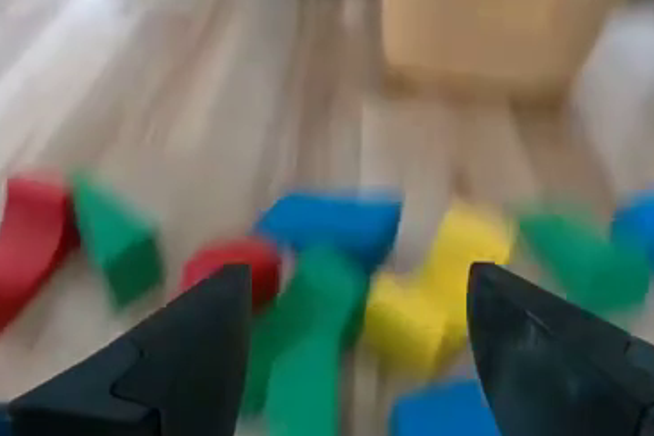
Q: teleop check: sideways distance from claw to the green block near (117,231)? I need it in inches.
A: 3.3 in to the left
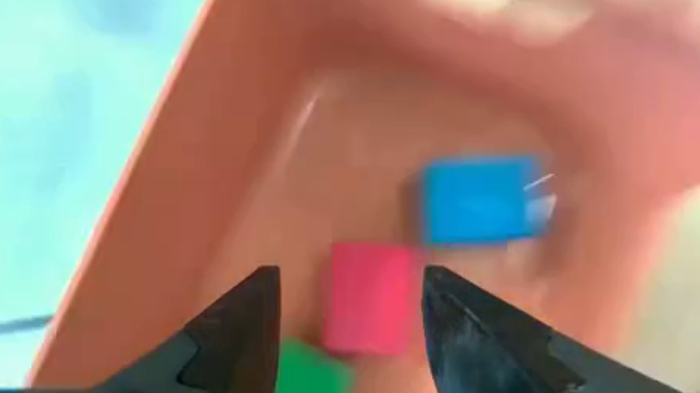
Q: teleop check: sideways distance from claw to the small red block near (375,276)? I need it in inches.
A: 0.4 in to the right
